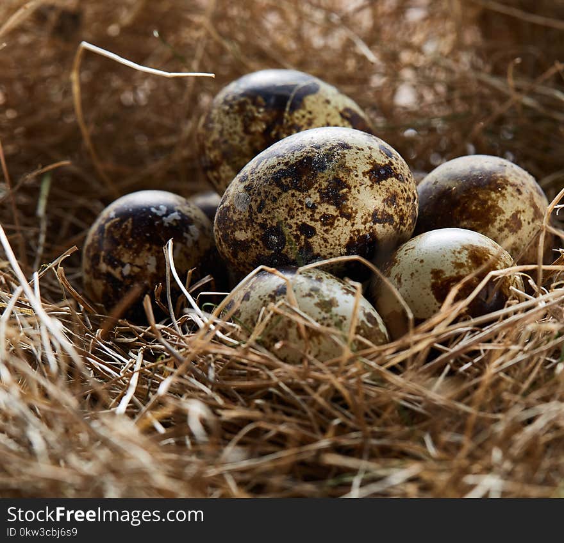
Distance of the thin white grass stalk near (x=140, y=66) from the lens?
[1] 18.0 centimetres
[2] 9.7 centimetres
1
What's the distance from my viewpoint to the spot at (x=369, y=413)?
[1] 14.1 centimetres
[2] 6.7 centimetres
1
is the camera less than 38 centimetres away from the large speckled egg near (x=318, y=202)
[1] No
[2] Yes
2
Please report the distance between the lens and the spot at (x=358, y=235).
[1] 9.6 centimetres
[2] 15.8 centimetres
2
